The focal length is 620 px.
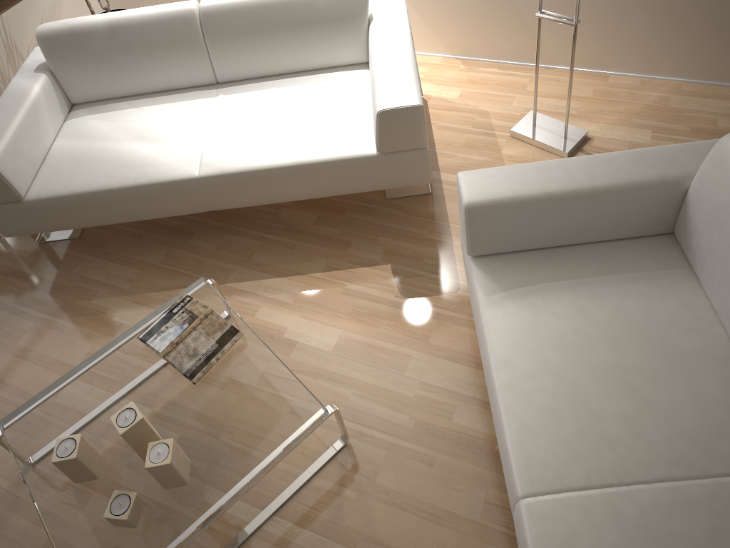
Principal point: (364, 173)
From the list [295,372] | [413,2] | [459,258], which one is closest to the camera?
[295,372]

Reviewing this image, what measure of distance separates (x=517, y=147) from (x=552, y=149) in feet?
0.50

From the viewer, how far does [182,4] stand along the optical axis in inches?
105

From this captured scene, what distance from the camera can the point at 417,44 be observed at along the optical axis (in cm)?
344

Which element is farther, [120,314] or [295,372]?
[120,314]

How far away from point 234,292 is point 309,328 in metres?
0.36

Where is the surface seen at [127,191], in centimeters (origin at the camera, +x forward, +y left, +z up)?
(241, 91, -7)

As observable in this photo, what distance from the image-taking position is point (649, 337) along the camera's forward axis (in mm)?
1606

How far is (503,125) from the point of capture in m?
2.93

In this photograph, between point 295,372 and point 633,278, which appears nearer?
point 633,278

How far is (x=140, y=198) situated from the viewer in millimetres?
2426

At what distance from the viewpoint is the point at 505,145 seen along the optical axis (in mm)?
2821

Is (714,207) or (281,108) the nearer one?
(714,207)

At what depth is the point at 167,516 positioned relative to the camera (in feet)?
5.25

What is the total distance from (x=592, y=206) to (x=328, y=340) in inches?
40.0

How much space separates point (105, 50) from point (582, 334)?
7.31ft

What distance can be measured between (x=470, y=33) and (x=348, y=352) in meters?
1.85

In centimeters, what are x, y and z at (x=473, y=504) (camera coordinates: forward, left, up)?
(175, -30, -92)

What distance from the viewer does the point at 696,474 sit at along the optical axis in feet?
4.46

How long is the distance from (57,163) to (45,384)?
0.86 meters

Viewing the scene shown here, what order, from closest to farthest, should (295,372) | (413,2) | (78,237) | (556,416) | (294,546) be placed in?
(556,416) → (294,546) → (295,372) → (78,237) → (413,2)

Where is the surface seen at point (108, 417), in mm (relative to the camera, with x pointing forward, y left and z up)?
(1829, 751, -714)

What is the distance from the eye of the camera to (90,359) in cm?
199
